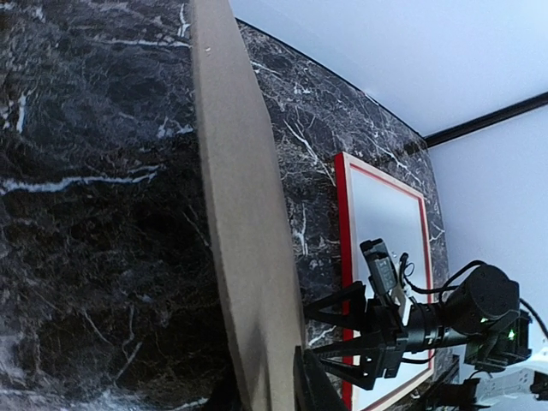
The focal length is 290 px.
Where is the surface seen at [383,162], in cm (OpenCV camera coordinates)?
(24.8, -9.4, 58.9)

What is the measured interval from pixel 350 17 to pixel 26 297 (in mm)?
587

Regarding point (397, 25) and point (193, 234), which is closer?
point (193, 234)

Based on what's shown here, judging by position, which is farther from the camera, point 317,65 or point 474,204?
point 474,204

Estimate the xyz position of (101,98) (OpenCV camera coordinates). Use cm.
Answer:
(-16.6, -10.8, 25.0)

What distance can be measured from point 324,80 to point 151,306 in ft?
1.560

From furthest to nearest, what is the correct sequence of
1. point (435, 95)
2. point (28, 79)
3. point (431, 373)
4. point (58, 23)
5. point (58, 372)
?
point (435, 95) > point (431, 373) > point (58, 23) > point (28, 79) > point (58, 372)

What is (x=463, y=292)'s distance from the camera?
23.7 centimetres

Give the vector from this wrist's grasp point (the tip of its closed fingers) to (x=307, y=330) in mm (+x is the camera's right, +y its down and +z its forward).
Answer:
(50, 104, 257)

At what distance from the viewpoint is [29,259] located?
182mm

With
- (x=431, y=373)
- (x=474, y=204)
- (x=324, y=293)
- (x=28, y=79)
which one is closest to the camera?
(x=28, y=79)

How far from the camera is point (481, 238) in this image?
73.8 cm

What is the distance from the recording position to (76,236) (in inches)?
8.40

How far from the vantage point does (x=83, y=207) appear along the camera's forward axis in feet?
0.730

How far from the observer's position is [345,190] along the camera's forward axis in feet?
1.448

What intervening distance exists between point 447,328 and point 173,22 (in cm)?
50.2

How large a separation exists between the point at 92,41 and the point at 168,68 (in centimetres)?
9.7

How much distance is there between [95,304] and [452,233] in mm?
962

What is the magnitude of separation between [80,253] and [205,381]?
170 millimetres

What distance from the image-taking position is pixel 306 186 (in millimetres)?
409

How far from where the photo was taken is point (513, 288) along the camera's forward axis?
214 mm

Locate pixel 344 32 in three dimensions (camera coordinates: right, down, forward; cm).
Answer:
(14.4, -32.2, 46.5)

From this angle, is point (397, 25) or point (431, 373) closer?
point (397, 25)

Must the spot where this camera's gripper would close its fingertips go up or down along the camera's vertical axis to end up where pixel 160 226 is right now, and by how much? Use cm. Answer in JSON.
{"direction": "up", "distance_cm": 3.5}

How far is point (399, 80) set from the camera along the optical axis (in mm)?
599

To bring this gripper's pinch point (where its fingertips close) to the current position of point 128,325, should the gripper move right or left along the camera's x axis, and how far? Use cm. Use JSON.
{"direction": "left", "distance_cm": 12.4}

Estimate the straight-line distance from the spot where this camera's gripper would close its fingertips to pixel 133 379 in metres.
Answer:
0.196
